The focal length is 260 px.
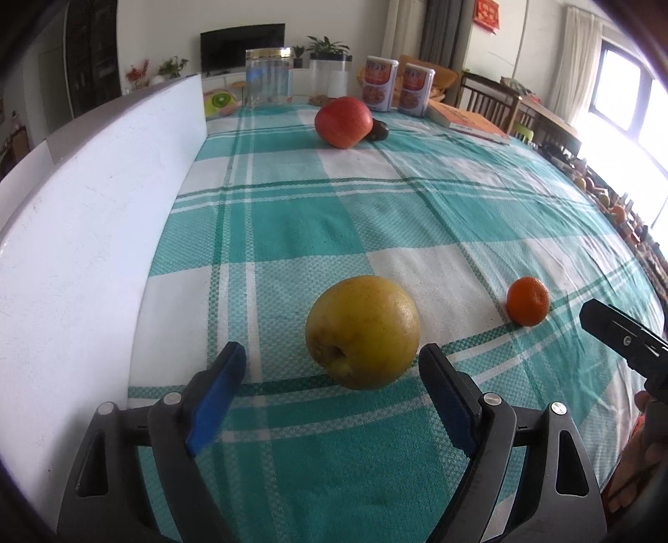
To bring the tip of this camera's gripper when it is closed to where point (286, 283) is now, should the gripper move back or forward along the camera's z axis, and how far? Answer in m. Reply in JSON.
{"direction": "forward", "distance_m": 0.020}

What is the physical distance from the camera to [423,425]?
102mm

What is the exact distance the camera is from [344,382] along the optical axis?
0.314 ft

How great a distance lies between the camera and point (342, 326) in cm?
9.1

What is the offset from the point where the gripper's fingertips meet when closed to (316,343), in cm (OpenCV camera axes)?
(-0.5, -0.9, -3.1)

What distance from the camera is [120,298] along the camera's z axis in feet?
0.349

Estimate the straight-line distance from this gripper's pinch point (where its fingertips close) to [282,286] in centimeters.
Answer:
4.4

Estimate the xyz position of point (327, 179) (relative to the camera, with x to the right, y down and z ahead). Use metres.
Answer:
(-0.003, -0.091, 0.231)

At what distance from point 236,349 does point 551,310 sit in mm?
226

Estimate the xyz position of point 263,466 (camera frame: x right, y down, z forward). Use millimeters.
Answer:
(-29, 82, 87)

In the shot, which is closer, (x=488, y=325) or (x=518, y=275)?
(x=488, y=325)

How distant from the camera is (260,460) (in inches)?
3.48

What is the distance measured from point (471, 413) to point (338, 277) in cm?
11.0

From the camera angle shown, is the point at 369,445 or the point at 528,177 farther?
the point at 528,177

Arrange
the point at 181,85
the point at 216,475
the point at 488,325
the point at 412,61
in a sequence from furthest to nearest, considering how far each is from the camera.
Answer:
the point at 412,61, the point at 181,85, the point at 488,325, the point at 216,475

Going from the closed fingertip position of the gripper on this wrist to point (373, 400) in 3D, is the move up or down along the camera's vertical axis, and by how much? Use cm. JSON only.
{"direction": "down", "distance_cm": 2.4}

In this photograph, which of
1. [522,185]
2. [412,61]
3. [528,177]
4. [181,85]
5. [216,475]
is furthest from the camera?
[412,61]

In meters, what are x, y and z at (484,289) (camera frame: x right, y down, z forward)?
(0.109, 0.009, 0.160)

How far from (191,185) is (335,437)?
0.793ft

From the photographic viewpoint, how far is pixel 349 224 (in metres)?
0.190

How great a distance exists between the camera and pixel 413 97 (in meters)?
0.424

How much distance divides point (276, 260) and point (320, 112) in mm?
202

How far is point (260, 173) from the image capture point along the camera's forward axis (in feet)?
0.764

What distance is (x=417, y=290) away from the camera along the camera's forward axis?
0.154 metres

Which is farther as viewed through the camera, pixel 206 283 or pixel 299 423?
pixel 206 283

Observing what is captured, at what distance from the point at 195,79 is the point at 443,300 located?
0.347 m

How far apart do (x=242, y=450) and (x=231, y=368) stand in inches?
1.55
